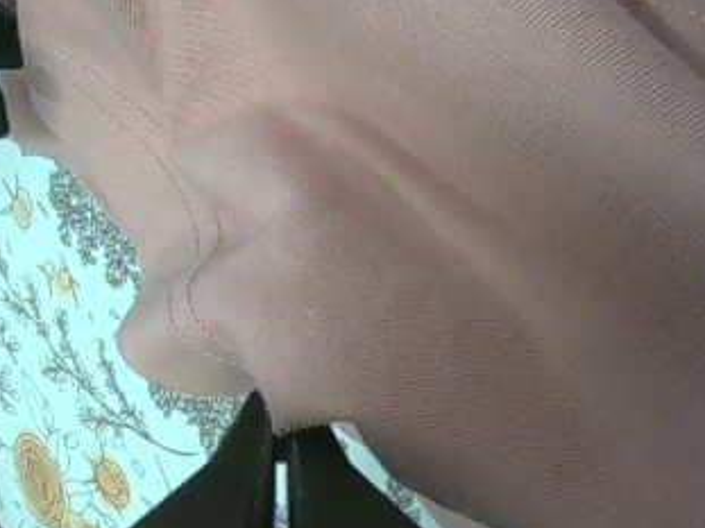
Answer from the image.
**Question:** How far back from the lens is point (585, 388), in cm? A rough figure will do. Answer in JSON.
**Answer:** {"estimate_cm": 13}

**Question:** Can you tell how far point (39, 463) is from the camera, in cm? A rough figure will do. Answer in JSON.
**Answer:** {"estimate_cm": 32}

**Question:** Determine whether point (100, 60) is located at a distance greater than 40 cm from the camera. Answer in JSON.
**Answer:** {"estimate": false}

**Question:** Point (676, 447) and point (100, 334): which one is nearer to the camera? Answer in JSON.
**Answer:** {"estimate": "point (676, 447)"}

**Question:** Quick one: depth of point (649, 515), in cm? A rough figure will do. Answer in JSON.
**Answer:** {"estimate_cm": 12}

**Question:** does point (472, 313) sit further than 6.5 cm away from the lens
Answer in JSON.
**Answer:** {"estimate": true}

